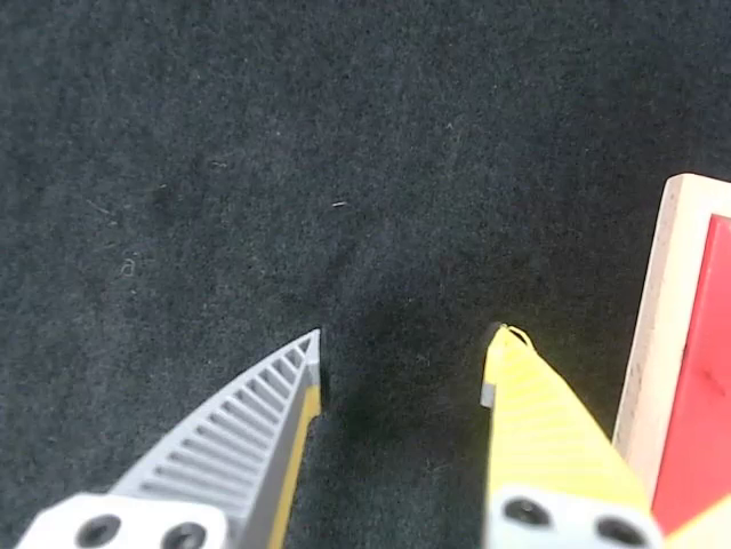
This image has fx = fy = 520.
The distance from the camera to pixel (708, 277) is 0.15 m.
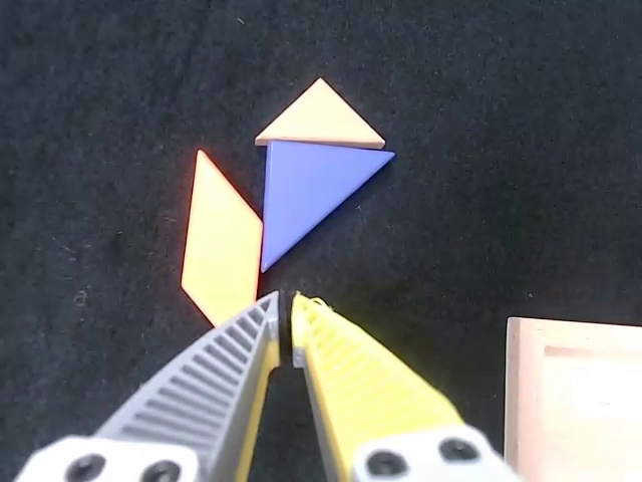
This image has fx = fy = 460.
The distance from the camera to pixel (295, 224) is 0.16 m.
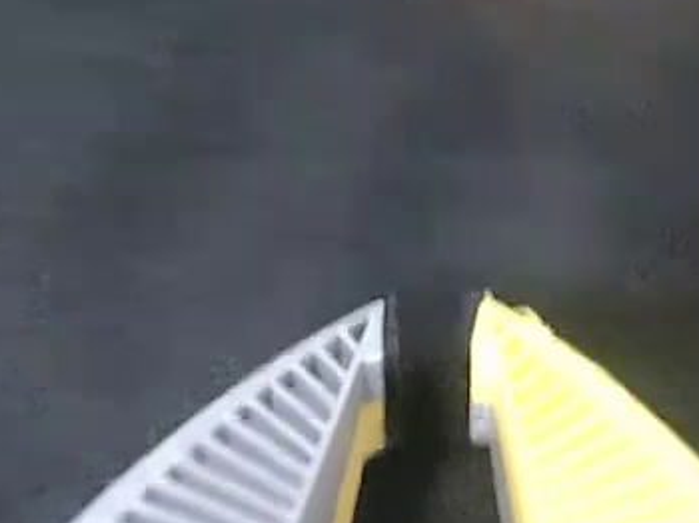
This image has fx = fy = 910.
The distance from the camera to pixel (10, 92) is 0.14 m.
